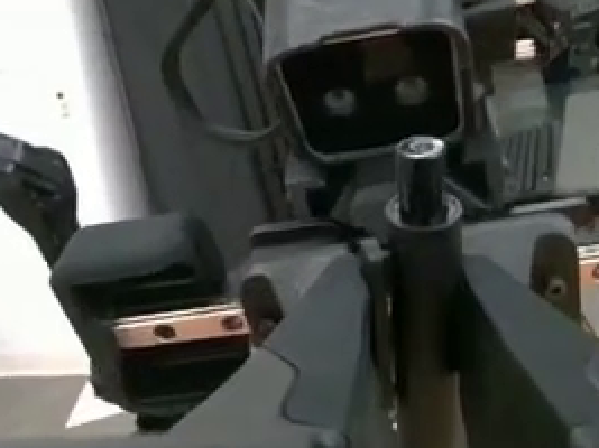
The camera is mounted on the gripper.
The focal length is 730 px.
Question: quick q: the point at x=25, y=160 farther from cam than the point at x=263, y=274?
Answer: yes

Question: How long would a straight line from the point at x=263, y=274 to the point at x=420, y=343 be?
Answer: Measured in 3D, the distance from the point at x=263, y=274 to the point at x=420, y=343 is 78 mm.

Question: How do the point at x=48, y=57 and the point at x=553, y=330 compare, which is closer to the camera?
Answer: For the point at x=48, y=57 versus the point at x=553, y=330, closer to the camera is the point at x=553, y=330.

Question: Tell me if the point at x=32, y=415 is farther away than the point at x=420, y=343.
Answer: yes

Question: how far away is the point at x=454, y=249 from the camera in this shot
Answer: The point at x=454, y=249 sits 93 mm from the camera.

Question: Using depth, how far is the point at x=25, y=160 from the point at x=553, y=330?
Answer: In the real scene, the point at x=25, y=160 and the point at x=553, y=330 are separated by 763 mm, point to point.

